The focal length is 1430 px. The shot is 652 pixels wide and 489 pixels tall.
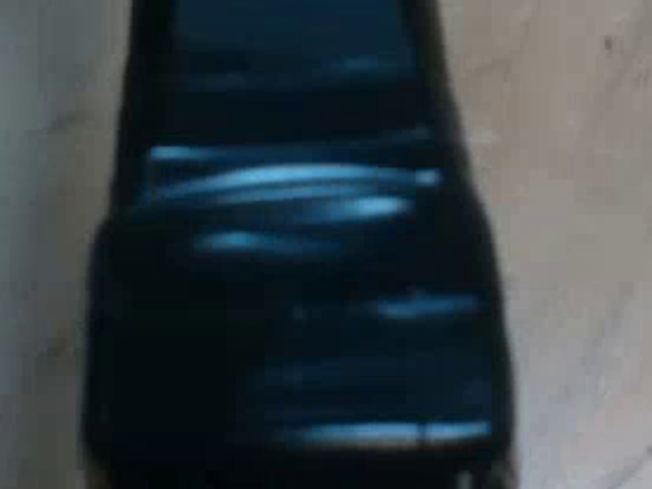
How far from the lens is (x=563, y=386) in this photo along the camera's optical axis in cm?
23.7

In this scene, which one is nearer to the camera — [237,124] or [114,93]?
[237,124]

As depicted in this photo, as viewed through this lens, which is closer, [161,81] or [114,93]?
[161,81]

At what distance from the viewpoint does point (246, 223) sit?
0.092 metres

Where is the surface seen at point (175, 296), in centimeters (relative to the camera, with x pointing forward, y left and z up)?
(9.0, 0.9, -0.3)

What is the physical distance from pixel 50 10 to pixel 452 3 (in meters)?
0.071

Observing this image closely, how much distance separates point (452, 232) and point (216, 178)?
0.62 inches

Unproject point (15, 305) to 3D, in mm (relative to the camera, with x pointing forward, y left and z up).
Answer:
(228, 50, -10)

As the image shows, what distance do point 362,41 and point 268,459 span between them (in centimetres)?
3.1

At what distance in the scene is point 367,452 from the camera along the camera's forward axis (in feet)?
0.280

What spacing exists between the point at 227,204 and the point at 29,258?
14.5cm

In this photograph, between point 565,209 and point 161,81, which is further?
point 565,209

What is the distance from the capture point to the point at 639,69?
25.7 cm

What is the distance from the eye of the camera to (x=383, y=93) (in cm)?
9.7

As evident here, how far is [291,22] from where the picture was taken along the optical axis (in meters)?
0.099

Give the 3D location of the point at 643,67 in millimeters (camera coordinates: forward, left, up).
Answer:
(257, -56, 31)

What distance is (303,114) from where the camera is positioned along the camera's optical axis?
96 millimetres

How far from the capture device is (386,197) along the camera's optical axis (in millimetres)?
93

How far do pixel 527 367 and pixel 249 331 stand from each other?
6.10 inches

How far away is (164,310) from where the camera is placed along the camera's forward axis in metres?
0.090
